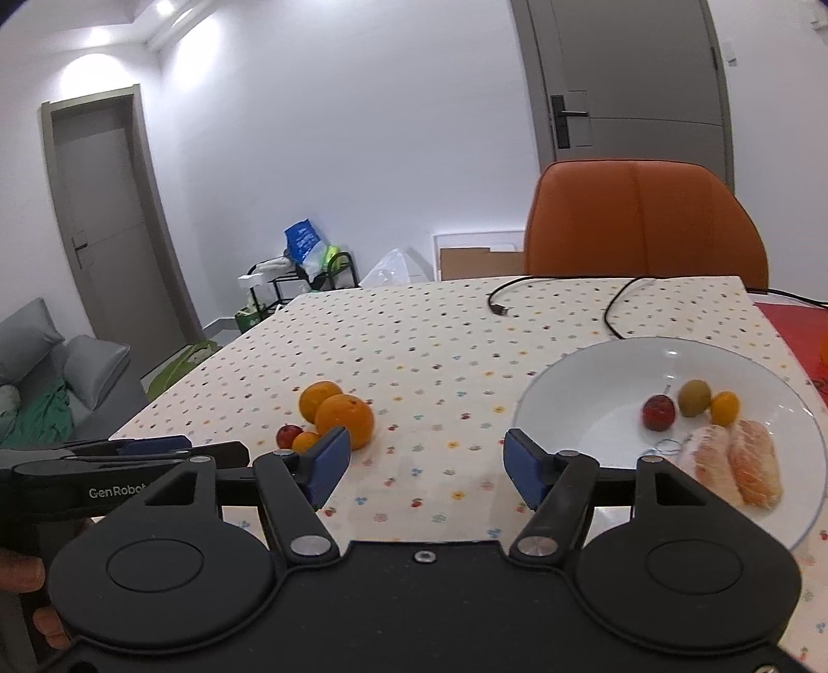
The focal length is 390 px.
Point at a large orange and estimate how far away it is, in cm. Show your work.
Position in the image: (340, 410)
Opposite edges: (318, 407), (372, 431)
Apparent size = √((372 - 318)² + (431 - 407)²) = 59 px
Physical size ≈ 4.3 cm
Distance from the camera = focal length · physical size / apparent size = 390 · 4.3 / 59 = 28.4 cm
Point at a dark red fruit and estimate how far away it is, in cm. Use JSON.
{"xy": [660, 410], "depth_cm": 22.2}
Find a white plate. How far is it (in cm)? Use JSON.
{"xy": [585, 403], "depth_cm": 25.3}
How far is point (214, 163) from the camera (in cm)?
205.6
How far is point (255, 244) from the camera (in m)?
2.237
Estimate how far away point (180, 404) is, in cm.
38.0
